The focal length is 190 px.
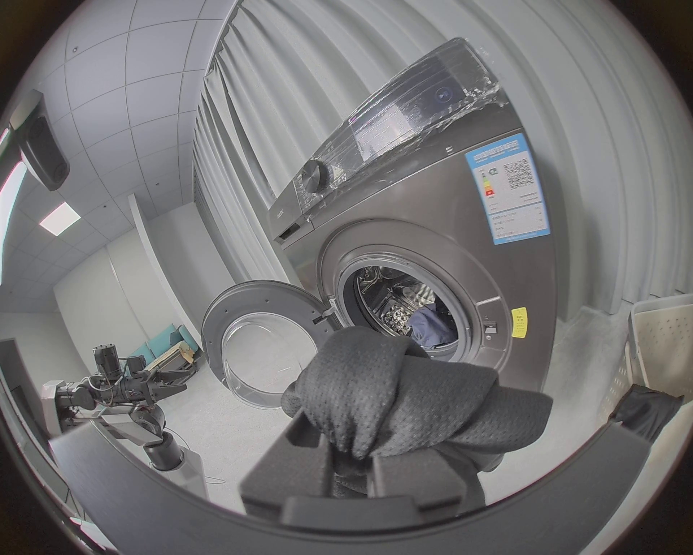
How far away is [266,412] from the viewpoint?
2.948ft

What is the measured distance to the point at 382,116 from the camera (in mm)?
192

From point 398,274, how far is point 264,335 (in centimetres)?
52.3

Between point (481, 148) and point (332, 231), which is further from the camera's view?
point (332, 231)

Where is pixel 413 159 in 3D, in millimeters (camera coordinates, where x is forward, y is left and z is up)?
(201, -82, 144)

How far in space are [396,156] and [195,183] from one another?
4328 millimetres

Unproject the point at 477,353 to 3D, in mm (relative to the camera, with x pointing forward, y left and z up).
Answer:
(284, -238, -141)

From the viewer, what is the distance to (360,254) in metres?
0.368

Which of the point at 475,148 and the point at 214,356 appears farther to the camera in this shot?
the point at 214,356

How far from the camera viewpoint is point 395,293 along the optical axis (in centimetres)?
77.7

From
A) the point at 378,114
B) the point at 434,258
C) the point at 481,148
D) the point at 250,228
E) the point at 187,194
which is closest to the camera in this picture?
the point at 481,148

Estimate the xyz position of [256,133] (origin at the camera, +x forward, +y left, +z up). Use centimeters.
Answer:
(108.6, 66.2, 105.0)

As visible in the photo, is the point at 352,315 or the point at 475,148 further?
the point at 352,315

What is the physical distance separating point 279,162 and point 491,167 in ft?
4.339

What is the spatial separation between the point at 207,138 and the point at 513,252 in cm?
243.6

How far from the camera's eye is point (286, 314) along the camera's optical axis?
1.645ft

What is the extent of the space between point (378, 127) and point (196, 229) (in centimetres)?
448.7

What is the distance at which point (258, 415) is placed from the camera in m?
0.902

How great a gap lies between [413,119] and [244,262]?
2.351 meters

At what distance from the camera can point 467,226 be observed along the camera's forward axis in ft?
0.667

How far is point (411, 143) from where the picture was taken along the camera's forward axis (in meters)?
0.189

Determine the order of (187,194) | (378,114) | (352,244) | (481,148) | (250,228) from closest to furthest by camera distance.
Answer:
(481,148), (378,114), (352,244), (250,228), (187,194)

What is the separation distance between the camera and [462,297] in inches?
10.36
